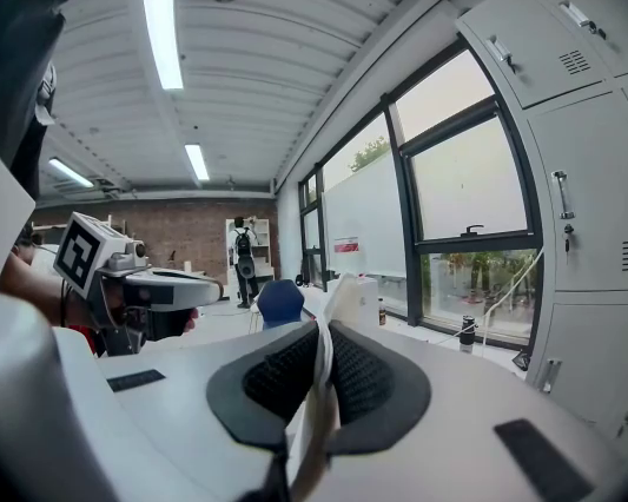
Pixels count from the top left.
Prompt: Not the pixel distance, the real one: how far is the point at [368, 107] from the point at [202, 255] in feet? Return JSON.
Response: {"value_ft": 14.5}

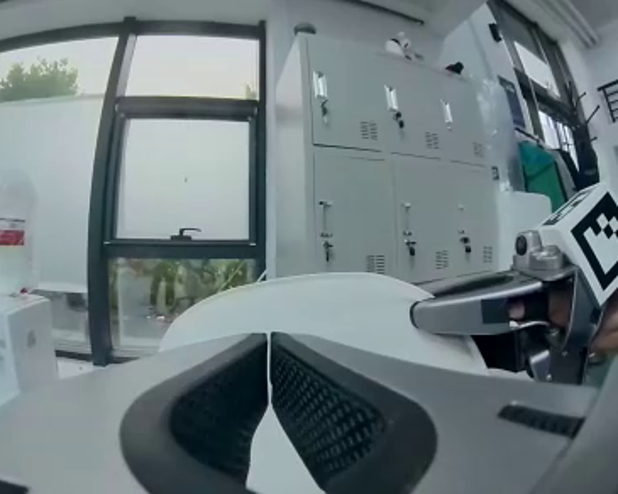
Prompt: Not the pixel distance, the real one: how far is the point at [486, 293] from the point at [403, 210] in feet? Return JSON.
Response: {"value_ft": 2.5}

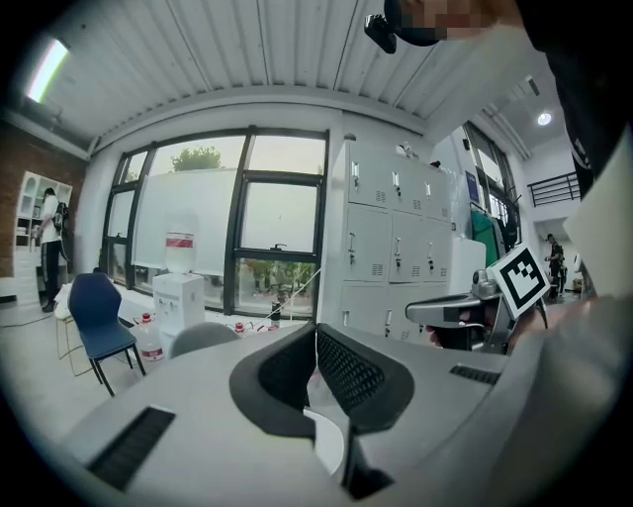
Prompt: Not the pixel distance, the real one: how far is the point at [270, 257] from the point at [440, 285] in feet? Return JSON.
Response: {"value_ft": 5.1}

